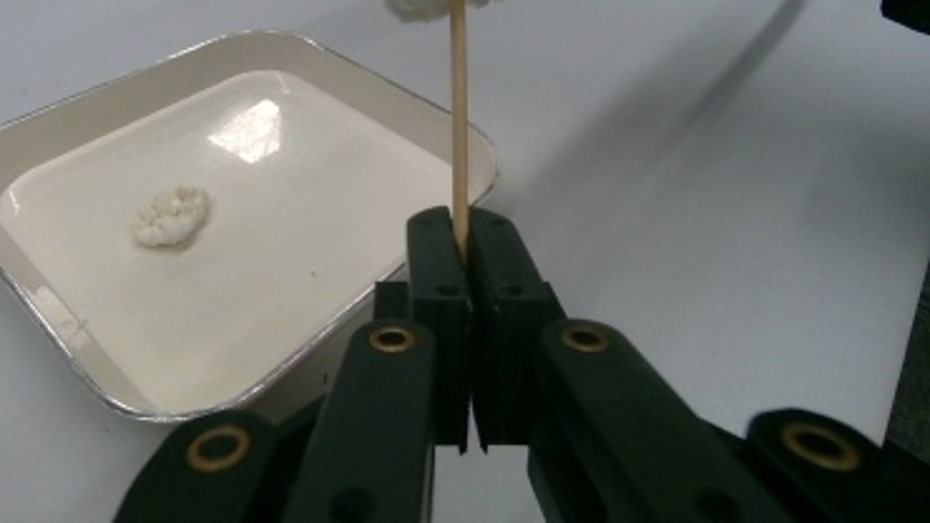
Compute the real length of the white cauliflower floret at <169, 220>. In m, please. Reply in plain English. Answer: I'd say 0.026m.
closest to cam between the thin wooden stick at <453, 1> and the white cauliflower floret at <169, 220>? Reply in plain English. Answer: That's the thin wooden stick.
